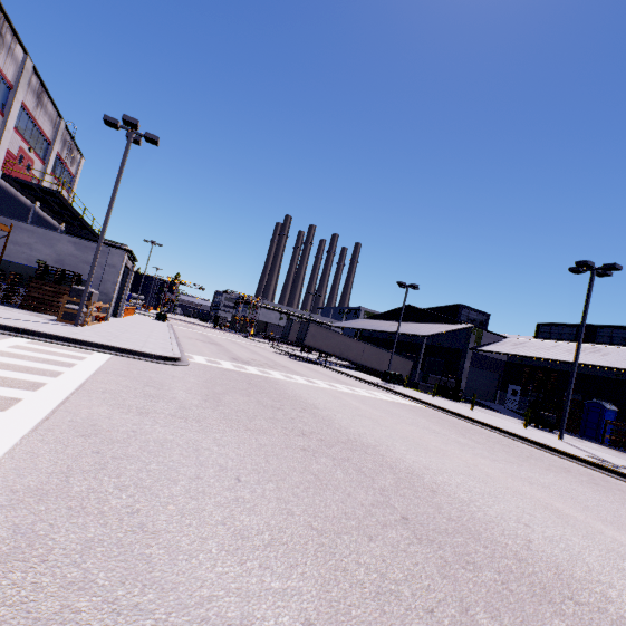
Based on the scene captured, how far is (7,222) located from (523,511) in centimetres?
2917

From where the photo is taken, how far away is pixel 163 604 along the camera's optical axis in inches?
102

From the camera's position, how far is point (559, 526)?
6.32 meters

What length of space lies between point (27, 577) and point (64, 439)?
2828 millimetres

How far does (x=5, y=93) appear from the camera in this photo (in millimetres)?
21734

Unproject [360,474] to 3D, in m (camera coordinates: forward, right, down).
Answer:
(6.50, 0.89, 3.00)

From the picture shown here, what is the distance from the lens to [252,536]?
12.2 feet

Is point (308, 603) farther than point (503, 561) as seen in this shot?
No

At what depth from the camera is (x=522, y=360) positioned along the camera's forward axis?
127ft

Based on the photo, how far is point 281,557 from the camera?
3.48 meters

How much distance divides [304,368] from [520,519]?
23192 millimetres

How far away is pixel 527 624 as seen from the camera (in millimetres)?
3350

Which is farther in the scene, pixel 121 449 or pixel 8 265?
pixel 8 265

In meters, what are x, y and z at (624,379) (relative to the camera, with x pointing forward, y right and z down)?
(30.12, 26.53, 5.79)

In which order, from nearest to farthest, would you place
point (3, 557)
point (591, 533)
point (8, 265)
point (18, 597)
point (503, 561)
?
point (18, 597)
point (3, 557)
point (503, 561)
point (591, 533)
point (8, 265)

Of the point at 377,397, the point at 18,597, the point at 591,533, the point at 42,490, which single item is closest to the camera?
the point at 18,597

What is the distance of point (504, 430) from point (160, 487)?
17.8m

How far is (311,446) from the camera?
7.51 meters

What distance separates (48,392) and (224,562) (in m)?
5.73

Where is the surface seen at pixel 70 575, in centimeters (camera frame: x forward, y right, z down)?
(265, -182, 198)

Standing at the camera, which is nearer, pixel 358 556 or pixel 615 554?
pixel 358 556

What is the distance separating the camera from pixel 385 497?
18.7 ft

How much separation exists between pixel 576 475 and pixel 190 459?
12536 millimetres
